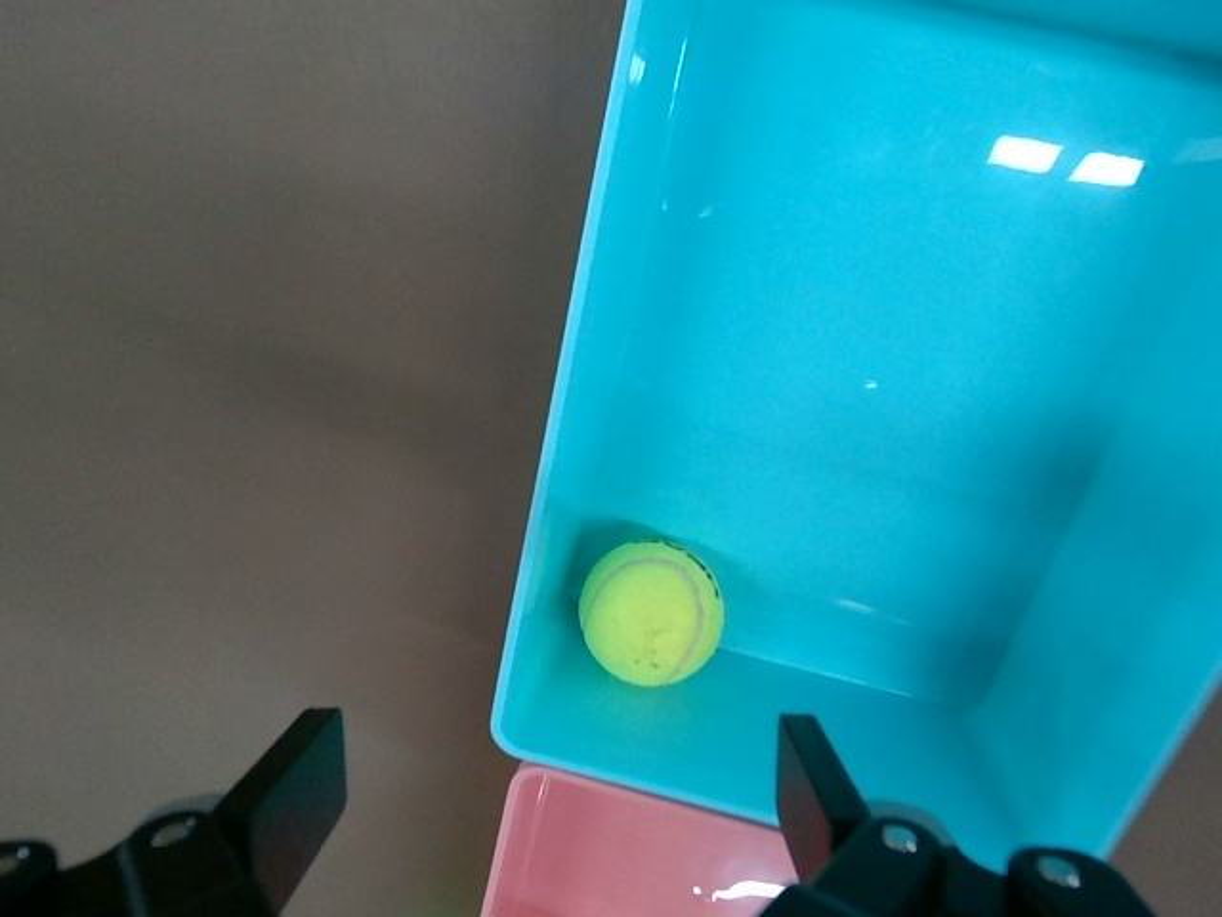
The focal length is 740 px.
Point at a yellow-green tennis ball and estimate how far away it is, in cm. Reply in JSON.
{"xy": [652, 610], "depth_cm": 30.9}
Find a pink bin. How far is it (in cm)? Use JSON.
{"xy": [587, 849], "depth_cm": 43.4}
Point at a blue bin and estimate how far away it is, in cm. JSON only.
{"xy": [892, 358], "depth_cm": 31.0}
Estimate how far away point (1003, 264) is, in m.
0.291
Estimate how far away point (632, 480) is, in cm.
34.8
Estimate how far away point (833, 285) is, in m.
0.304
